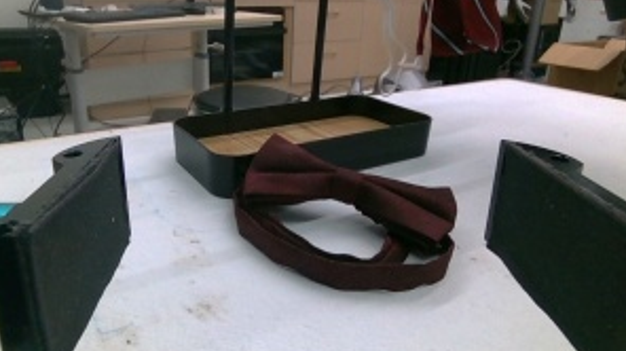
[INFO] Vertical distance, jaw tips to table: 89 millimeters
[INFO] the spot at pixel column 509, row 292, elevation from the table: 0 millimeters
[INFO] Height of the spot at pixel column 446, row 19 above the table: 108 millimeters
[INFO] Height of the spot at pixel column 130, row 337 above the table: 0 millimeters
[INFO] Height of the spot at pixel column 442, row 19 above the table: 108 millimeters
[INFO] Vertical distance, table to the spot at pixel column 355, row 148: 20 millimeters
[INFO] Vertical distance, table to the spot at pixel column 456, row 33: 97 millimeters
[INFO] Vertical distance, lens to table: 133 millimeters
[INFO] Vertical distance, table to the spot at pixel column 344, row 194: 19 millimeters
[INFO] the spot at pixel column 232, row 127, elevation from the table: 18 millimeters
